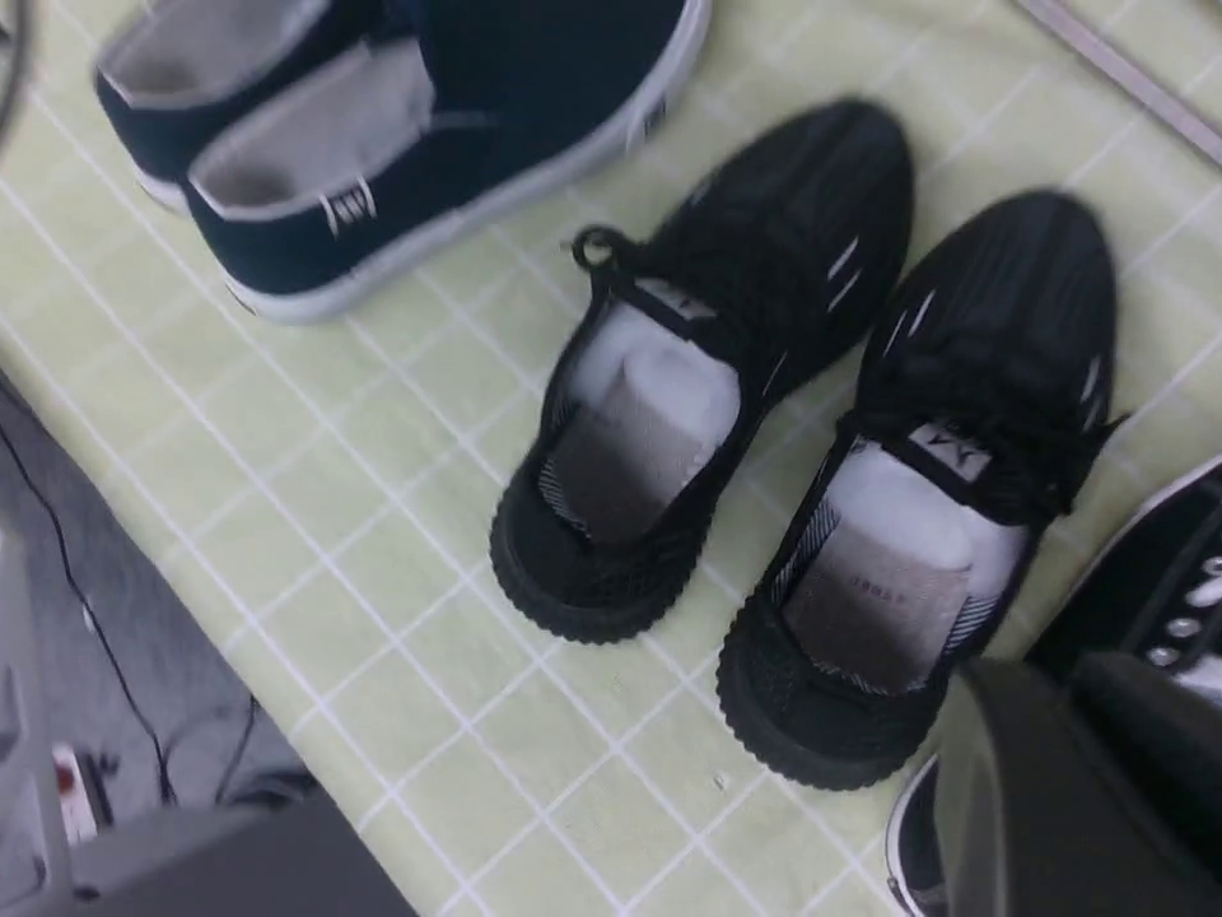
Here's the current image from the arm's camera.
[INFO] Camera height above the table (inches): 19
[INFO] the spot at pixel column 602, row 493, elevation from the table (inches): 2
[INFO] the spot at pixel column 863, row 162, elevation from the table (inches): 2
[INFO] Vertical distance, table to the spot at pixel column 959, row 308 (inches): 3
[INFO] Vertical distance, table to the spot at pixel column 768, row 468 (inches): 0
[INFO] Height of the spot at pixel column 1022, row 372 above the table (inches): 3
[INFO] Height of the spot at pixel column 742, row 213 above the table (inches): 3
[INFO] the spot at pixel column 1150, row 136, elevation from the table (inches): 0
